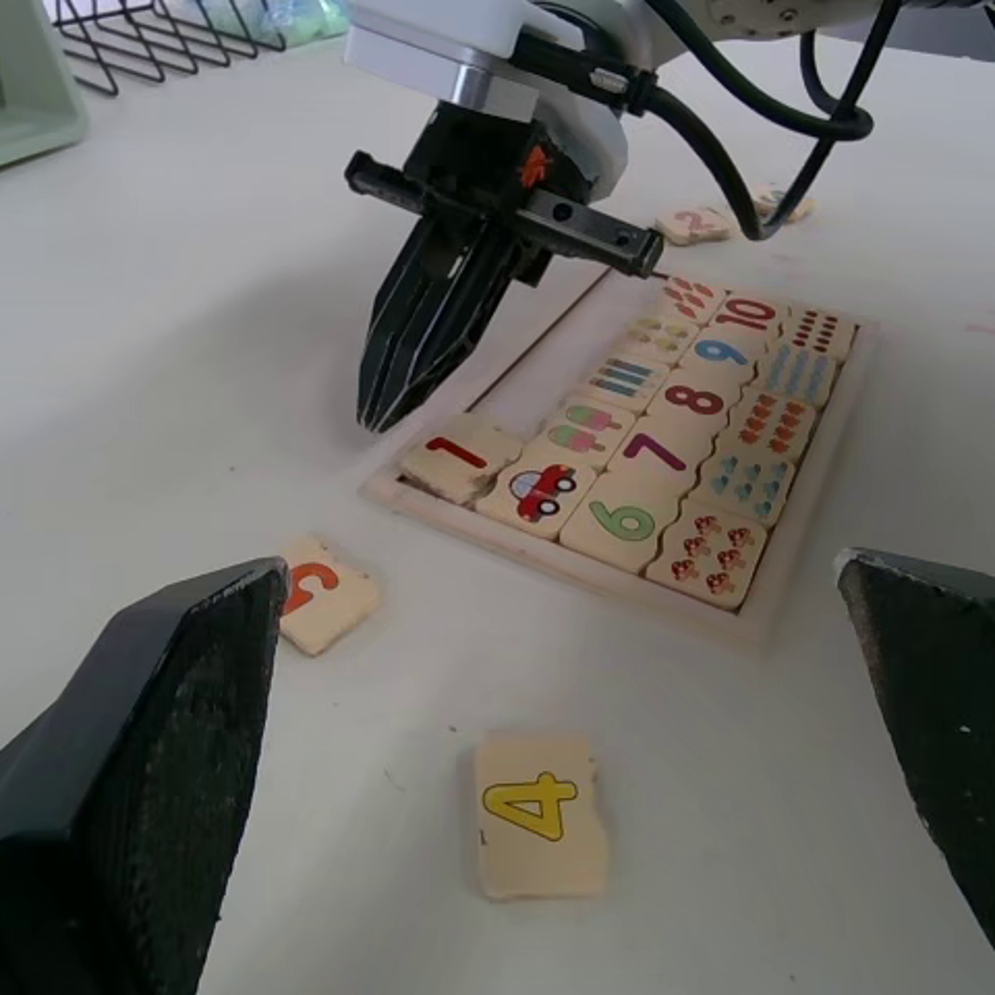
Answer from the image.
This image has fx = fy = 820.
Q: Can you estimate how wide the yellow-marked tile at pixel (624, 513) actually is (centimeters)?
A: approx. 2.5 cm
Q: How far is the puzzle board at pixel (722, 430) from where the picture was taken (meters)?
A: approx. 0.287 m
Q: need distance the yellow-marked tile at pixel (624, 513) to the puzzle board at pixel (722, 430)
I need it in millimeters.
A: approx. 59 mm
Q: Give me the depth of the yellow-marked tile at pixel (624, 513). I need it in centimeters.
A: approx. 25.4 cm
